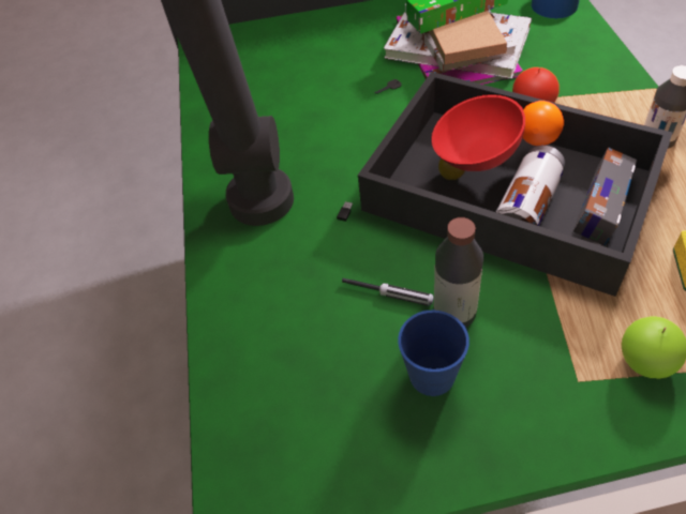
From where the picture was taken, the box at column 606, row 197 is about 818 millimetres away.
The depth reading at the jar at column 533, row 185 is 861 millimetres.
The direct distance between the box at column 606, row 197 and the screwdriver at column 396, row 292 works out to 307 millimetres.
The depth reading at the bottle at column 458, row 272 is 713 millimetres.
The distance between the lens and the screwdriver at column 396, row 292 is 833 millimetres.
